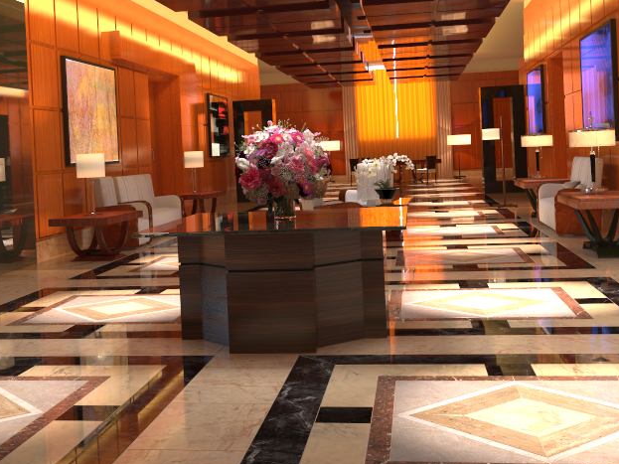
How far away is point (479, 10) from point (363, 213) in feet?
29.0

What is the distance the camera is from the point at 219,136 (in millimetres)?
20288

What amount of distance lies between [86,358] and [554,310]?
3.20 m

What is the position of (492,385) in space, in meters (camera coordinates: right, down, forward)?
(0.89, 0.74, 4.44)

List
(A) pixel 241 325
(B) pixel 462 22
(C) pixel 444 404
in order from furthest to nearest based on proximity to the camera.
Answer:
(B) pixel 462 22, (A) pixel 241 325, (C) pixel 444 404

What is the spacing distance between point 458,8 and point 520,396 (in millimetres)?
10323

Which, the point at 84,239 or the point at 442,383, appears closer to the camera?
the point at 442,383

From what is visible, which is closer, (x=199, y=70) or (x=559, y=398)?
(x=559, y=398)

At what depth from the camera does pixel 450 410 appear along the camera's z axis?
13.2 ft

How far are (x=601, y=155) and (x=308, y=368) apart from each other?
315 inches

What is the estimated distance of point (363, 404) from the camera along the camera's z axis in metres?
4.17

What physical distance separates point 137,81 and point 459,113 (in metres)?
19.6

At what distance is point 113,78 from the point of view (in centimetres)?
1310

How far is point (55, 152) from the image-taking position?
36.1 ft

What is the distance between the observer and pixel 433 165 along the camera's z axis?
88.1ft

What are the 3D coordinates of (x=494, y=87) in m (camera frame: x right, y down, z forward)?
(4.30, -3.36, 20.60)

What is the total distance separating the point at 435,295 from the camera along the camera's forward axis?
7074 mm

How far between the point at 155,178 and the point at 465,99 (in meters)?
18.0

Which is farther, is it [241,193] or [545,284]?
[241,193]

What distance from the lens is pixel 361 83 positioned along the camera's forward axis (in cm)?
2841

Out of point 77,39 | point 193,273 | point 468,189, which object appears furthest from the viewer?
point 468,189

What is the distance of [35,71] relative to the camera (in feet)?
34.2

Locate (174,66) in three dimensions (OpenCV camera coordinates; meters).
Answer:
(-2.53, -3.10, 16.20)
